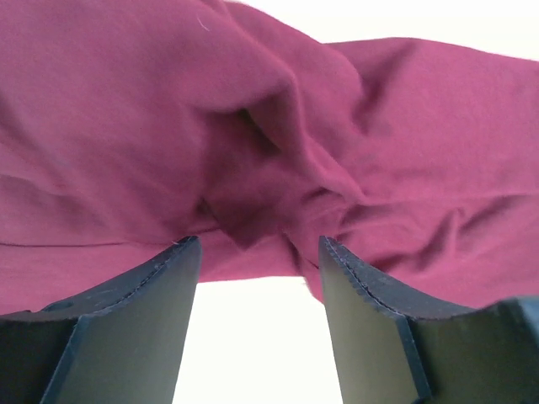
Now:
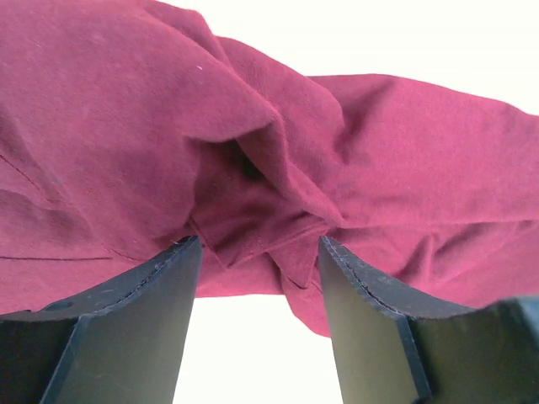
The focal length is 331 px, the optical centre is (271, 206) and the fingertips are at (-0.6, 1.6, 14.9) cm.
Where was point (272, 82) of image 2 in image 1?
[284, 48]
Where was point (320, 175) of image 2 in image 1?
[338, 148]
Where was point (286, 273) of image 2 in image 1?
[304, 254]
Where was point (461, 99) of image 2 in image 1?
[490, 61]
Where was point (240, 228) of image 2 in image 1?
[254, 208]
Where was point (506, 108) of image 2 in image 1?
out of view
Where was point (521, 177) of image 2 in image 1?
out of view
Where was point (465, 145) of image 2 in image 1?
[494, 111]
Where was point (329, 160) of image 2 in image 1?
[348, 132]
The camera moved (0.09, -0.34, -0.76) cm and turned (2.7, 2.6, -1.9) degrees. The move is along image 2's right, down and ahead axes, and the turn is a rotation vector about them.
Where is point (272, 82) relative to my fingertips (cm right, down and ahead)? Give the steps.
Same point in image 1: (284, 48)
Lens distortion: small, but there's too little parallax to triangulate reliably
Estimated depth: about 16.3 cm
Right of the camera = (x - centre x) * depth / focal length = (272 - 271) * 16.3 / 331 = 0.0 cm
Down from the camera = (y - centre y) * depth / focal length = (82 - 206) * 16.3 / 331 = -6.1 cm
From the fingertips = (right, down, depth) - fingertips = (0.0, -6.1, 16.3) - (-0.6, 1.6, 14.9) = (0.6, -7.7, 1.4) cm
If I closed now, would that point be between the fingertips? no
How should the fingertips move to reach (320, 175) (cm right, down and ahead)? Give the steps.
Same point in image 1: (338, 148)
Lens distortion: small
Corrected for the turn = (338, 148) rotated by (-2.7, -2.6, 1.9) degrees = (324, 166)
Disparity in y = 166 - 175 = -9 px, too small to triangulate
Estimated depth: about 17.1 cm
Right of the camera = (x - centre x) * depth / focal length = (320 - 271) * 17.1 / 331 = 2.5 cm
Down from the camera = (y - centre y) * depth / focal length = (175 - 206) * 17.1 / 331 = -1.6 cm
From the fingertips = (right, down, depth) - fingertips = (2.5, -1.6, 17.1) - (-0.6, 1.6, 14.9) = (3.1, -3.2, 2.2) cm
If I closed now, would that point be between the fingertips? no
